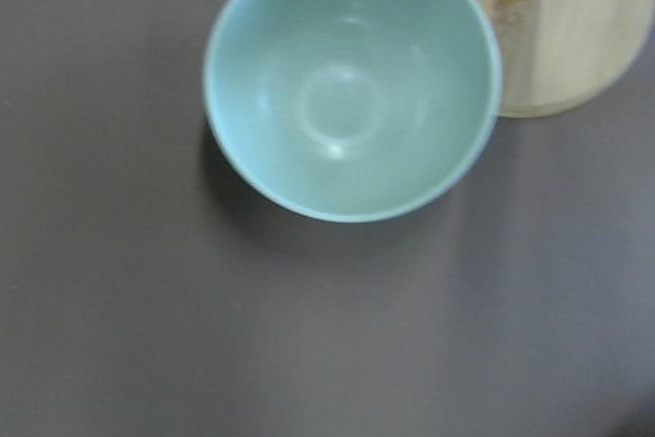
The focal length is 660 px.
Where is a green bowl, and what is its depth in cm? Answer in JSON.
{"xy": [352, 63], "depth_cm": 35.0}
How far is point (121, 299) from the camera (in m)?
0.345
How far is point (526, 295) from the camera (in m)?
0.352
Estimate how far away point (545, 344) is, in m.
0.348
